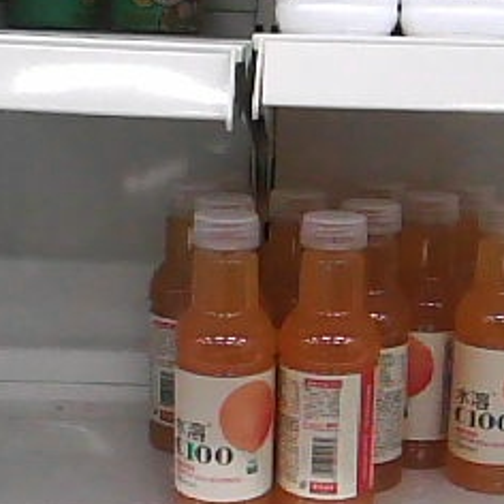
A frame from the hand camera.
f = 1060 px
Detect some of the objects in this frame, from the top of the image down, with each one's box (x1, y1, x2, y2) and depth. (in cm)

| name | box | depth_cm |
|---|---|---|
| orange juice bottle | [149, 184, 252, 453] | 74.3 |
| orange juice bottle | [261, 188, 327, 325] | 66.6 |
| orange juice bottle | [399, 190, 459, 470] | 74.4 |
| orange juice bottle | [342, 199, 410, 491] | 69.6 |

